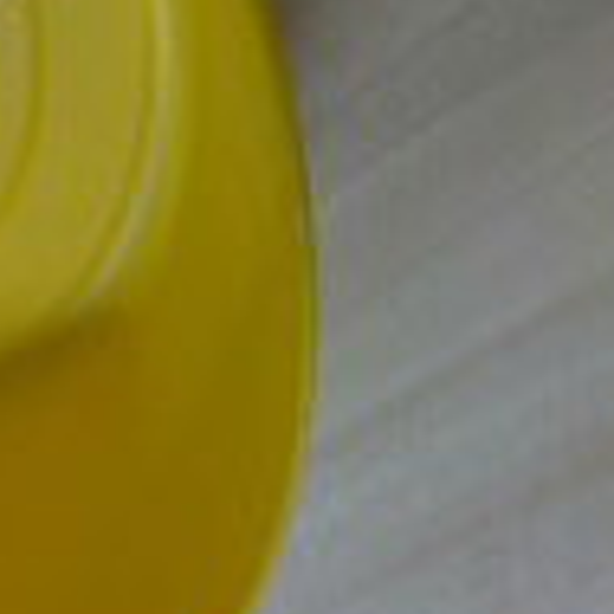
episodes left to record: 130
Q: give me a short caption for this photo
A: curved yellow object on a pale surface
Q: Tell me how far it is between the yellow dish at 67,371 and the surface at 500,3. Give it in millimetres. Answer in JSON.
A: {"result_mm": 74}
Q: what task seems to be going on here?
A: it's hard to tell, since nothing is clearly being handled in this close-up.
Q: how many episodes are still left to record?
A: 130 episodes
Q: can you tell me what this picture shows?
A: it's a blurry close-up of part of a smooth, curved yellow object on a pale greyish surface with diagonal streaks like wood grain.
